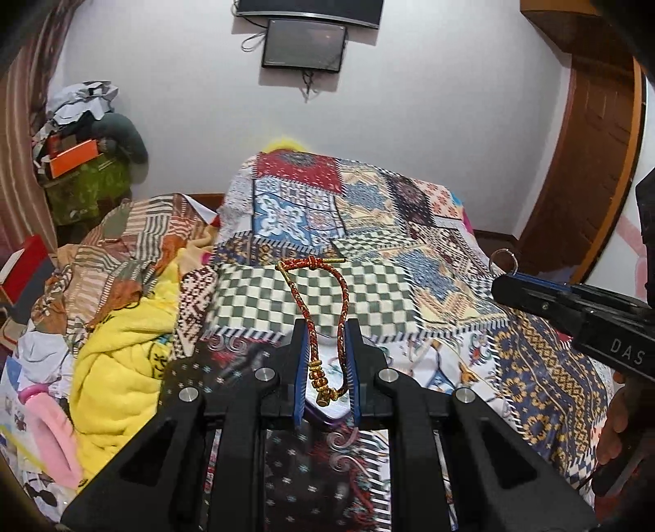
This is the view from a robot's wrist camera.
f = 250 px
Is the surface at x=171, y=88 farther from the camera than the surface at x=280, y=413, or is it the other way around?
the surface at x=171, y=88

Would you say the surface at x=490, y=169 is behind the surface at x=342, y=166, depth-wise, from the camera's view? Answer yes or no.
yes

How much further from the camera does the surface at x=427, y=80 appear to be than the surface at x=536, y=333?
809 millimetres

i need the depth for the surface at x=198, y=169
1271 millimetres

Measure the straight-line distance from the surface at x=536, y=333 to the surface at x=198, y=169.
1616 millimetres

